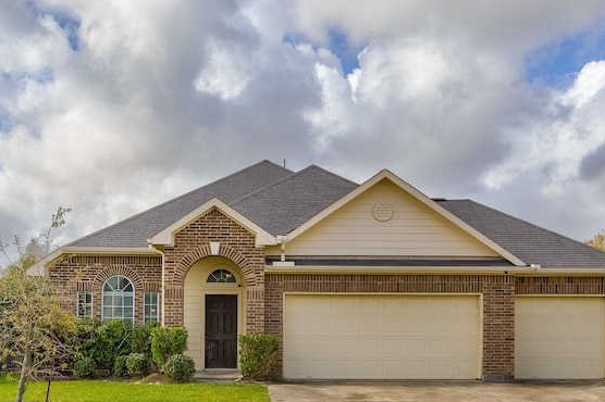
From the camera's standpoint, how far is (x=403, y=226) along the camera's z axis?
731 inches

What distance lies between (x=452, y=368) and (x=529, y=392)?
2.48 meters

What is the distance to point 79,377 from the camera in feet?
59.6

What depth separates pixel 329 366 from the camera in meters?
18.2

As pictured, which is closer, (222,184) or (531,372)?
(531,372)

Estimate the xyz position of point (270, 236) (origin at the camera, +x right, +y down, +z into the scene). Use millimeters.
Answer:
(-816, 900, 17857)

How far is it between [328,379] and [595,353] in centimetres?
750

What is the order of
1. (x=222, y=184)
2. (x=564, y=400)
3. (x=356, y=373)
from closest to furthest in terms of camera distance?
(x=564, y=400)
(x=356, y=373)
(x=222, y=184)

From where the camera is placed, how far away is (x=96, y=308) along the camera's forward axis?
1973 centimetres

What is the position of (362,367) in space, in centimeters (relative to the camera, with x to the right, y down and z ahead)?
(157, 433, 1822)

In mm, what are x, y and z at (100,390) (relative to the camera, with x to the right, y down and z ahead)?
(-4375, 4117, 15324)

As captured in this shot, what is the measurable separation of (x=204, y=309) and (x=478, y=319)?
7.41 m

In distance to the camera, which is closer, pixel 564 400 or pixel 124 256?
pixel 564 400

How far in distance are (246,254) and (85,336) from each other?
4.97 metres

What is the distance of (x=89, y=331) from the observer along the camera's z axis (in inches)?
734

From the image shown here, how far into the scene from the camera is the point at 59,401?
13841 millimetres

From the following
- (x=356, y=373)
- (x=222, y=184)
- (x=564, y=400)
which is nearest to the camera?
(x=564, y=400)

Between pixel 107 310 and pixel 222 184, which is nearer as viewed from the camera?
pixel 107 310

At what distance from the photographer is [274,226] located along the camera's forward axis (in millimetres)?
19761

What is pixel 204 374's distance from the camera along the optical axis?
60.9 ft

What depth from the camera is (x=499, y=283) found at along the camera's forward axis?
18.3 metres

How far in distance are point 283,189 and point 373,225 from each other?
4.37m

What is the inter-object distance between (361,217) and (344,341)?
3.26 metres
